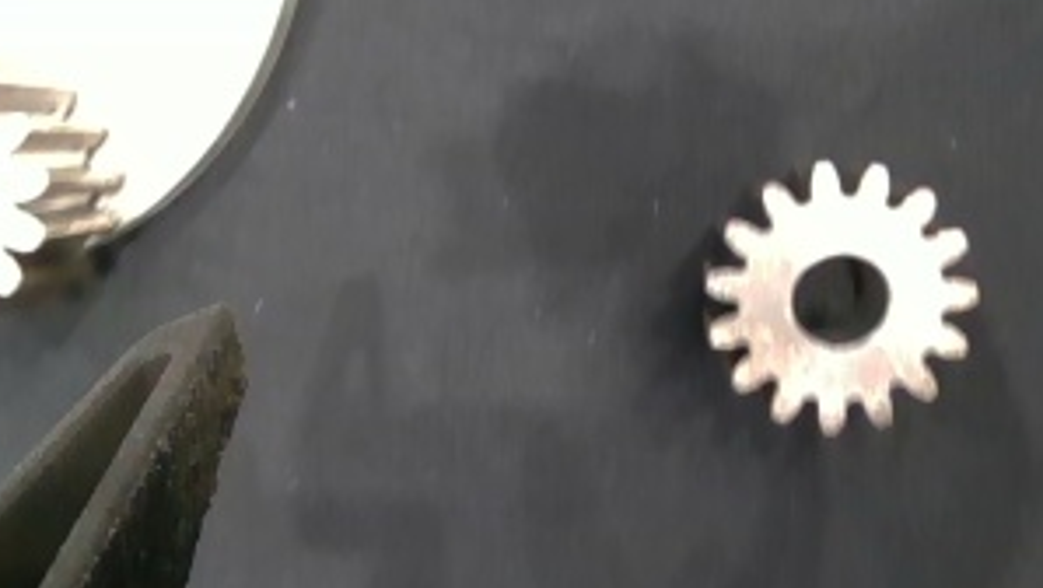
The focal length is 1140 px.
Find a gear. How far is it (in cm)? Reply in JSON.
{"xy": [827, 229], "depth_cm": 17.6}
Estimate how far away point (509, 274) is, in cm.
20.3
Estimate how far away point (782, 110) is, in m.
0.20
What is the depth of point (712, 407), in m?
0.21
